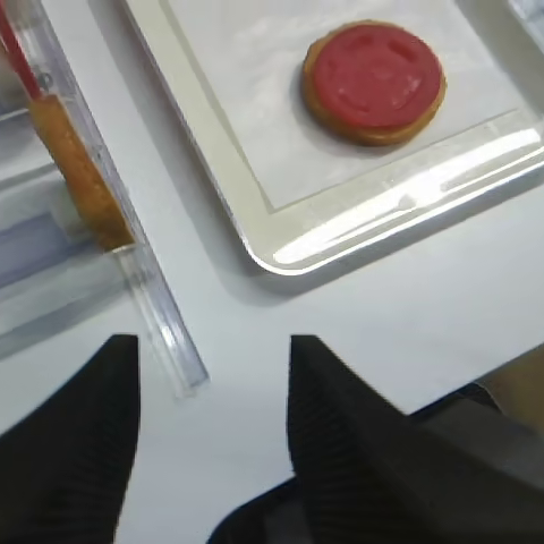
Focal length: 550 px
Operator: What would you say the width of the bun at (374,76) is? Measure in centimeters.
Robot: 9.6 cm.
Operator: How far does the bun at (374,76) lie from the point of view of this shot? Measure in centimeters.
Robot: 37.9 cm.
